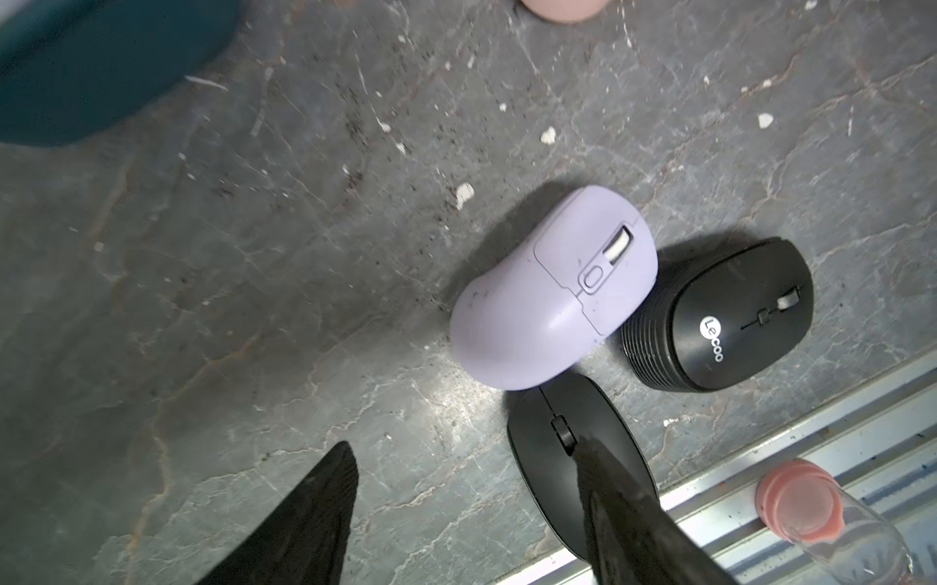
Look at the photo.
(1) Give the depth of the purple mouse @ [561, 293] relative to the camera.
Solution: approximately 0.140 m
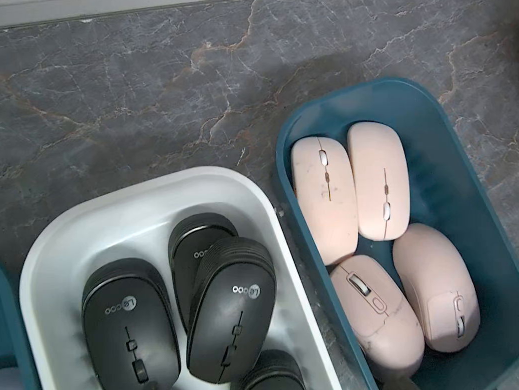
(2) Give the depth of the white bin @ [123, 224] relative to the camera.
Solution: approximately 0.251 m
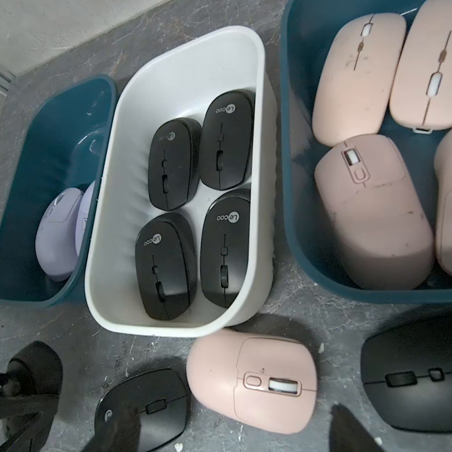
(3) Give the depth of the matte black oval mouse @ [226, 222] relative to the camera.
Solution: approximately 0.252 m
